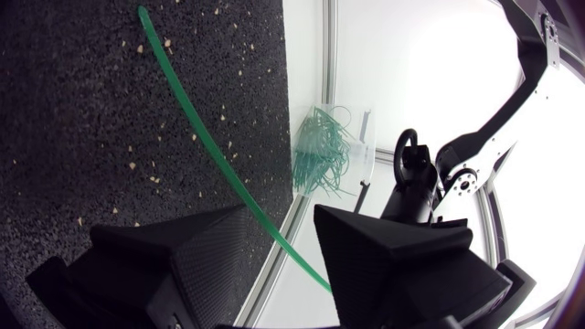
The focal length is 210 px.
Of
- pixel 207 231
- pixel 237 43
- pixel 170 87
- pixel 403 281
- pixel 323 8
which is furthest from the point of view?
pixel 323 8

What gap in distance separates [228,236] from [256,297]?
1.467 feet

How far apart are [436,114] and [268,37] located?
0.671 meters

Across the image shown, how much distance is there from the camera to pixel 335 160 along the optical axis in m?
0.404

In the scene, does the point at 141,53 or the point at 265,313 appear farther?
the point at 265,313

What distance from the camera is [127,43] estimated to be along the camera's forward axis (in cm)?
7.8

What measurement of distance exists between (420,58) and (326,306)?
77.2 cm

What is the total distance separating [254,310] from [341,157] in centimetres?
41.1

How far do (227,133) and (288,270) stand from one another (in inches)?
18.21

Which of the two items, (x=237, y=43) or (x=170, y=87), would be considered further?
(x=237, y=43)

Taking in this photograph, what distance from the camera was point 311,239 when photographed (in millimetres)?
573

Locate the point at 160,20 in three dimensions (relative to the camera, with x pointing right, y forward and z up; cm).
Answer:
(-7.7, 9.2, 8.3)

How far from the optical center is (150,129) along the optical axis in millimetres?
112

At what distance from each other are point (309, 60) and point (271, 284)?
22.01 inches

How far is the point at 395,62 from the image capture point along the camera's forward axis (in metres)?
0.552

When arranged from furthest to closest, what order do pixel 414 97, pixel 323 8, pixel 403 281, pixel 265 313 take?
pixel 414 97
pixel 323 8
pixel 265 313
pixel 403 281

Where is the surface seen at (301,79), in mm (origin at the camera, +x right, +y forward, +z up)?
(38, 432, 162)

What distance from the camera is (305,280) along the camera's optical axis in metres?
0.482

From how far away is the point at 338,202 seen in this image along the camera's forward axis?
0.474 meters

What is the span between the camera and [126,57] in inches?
3.18

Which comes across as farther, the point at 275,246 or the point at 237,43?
the point at 275,246

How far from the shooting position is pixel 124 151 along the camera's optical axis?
0.315 feet

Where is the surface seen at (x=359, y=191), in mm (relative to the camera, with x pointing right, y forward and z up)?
(155, 401, -76)
